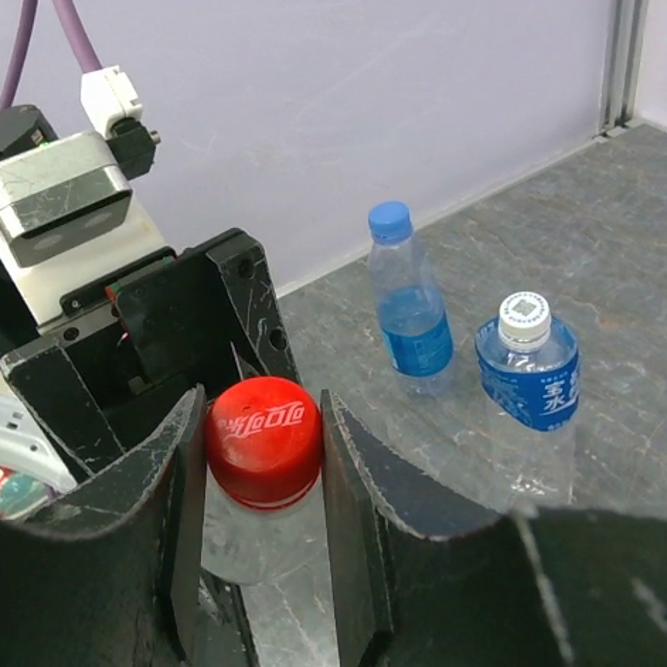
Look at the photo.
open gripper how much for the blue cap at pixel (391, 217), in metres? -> 0.030 metres.
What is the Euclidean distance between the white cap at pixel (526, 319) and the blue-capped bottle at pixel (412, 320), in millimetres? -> 148 millimetres.
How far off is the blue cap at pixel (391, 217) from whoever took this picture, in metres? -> 0.431 metres.
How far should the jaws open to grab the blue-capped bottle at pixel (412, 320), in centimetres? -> 5.5 centimetres.
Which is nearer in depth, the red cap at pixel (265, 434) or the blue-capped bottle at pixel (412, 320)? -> The red cap.
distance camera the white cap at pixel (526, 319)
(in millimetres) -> 344 millimetres.
